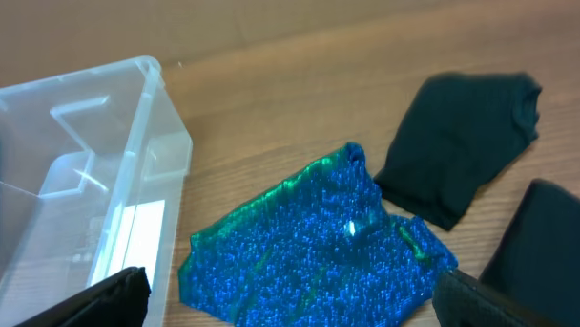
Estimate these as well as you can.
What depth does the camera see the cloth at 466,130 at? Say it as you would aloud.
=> thirty-six centimetres
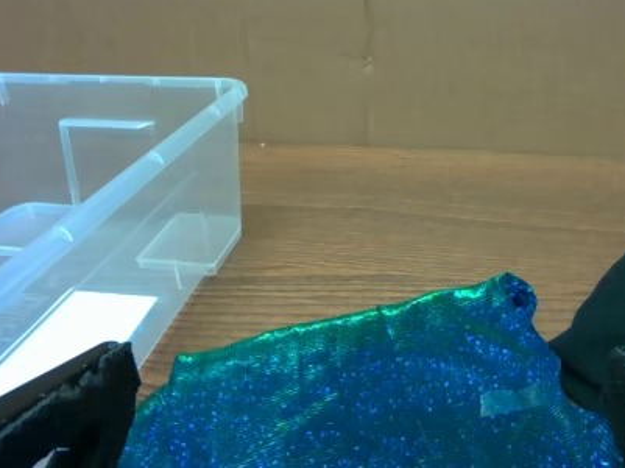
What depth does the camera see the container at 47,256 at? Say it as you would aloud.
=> twenty-one centimetres
